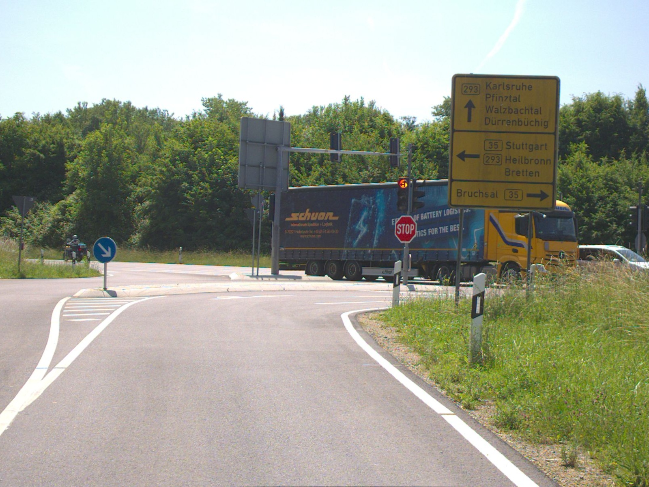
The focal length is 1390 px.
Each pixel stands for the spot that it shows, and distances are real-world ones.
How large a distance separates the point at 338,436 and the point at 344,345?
7700 mm

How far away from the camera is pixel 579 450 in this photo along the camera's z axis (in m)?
9.13

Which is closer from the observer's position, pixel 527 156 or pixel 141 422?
pixel 141 422

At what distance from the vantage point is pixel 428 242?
182ft

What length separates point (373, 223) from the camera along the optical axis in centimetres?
5822

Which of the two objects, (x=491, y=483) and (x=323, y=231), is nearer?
(x=491, y=483)

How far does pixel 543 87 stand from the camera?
84.6ft

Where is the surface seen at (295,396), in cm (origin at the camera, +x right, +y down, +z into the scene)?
(-26, 132, 1211)

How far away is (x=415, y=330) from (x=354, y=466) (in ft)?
40.0

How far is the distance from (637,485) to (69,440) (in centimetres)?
381

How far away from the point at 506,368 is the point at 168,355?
13.0ft

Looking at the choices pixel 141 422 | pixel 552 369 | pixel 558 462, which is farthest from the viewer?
pixel 552 369

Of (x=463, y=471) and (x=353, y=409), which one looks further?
(x=353, y=409)

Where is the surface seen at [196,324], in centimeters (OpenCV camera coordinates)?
(-194, 122, 2113)

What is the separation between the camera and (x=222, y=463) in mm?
8650

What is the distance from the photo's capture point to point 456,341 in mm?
17104

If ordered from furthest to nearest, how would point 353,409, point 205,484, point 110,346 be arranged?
1. point 110,346
2. point 353,409
3. point 205,484

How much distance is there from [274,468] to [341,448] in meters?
0.93

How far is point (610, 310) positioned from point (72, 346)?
779 centimetres

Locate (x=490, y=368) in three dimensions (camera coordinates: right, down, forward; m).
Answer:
(1.71, 1.28, 14.28)

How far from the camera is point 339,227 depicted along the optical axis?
60.1 meters

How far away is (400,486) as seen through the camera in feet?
26.7

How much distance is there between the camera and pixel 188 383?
42.7 ft
